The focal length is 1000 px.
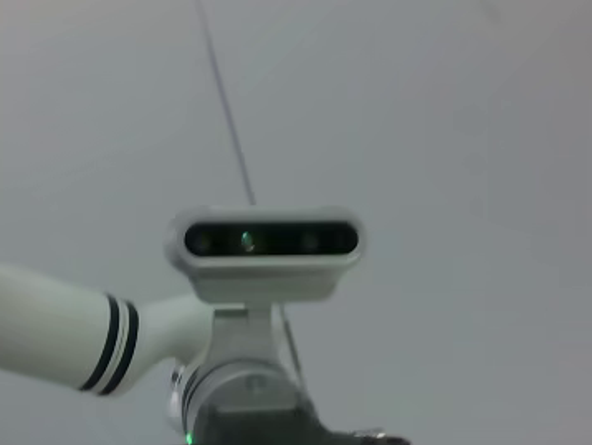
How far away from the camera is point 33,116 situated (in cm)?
87.3

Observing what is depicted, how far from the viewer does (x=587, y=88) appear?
94.9cm

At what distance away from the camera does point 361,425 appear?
0.92 m

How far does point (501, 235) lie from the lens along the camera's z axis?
0.94 m

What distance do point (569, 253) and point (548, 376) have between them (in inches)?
4.57

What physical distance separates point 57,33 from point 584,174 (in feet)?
1.62

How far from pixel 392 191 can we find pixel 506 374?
20.3 cm

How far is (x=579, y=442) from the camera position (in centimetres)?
95.0

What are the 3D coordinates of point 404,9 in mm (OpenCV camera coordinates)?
(97, -191, 923)

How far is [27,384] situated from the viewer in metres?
0.87

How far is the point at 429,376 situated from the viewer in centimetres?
92.8

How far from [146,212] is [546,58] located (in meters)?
0.39

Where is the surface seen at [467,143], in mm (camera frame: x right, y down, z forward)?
(156, -72, 932)

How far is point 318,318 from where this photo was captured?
35.90 inches

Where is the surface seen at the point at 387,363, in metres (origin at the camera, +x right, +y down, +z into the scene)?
(0.085, 0.130, 0.922)

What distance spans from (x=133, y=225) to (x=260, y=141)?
13.7 cm

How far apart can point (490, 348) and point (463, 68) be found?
258mm

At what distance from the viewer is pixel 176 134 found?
0.89 m
